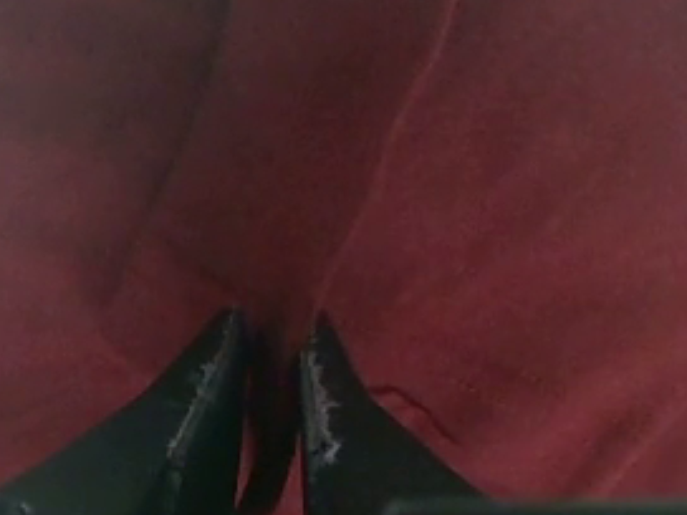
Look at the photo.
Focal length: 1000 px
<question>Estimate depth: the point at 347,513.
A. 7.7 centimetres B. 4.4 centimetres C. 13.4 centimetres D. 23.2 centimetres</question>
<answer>A.</answer>
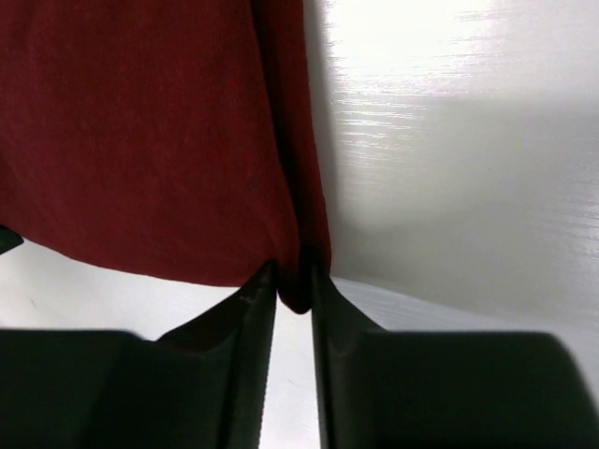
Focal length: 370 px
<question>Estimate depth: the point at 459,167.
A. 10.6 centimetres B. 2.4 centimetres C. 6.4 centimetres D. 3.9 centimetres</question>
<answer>A.</answer>
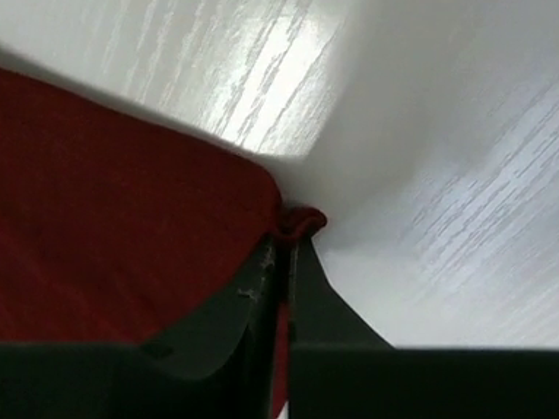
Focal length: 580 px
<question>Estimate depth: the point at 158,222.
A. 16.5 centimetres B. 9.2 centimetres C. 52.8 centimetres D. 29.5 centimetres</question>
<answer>A.</answer>
